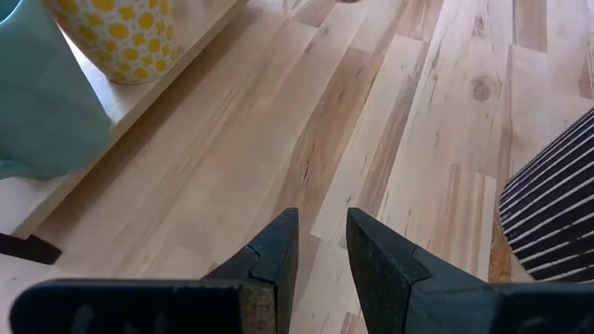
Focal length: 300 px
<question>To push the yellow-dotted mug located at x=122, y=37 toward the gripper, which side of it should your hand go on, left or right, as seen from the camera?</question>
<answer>left</answer>
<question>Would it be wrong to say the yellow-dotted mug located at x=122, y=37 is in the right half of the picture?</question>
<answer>yes</answer>
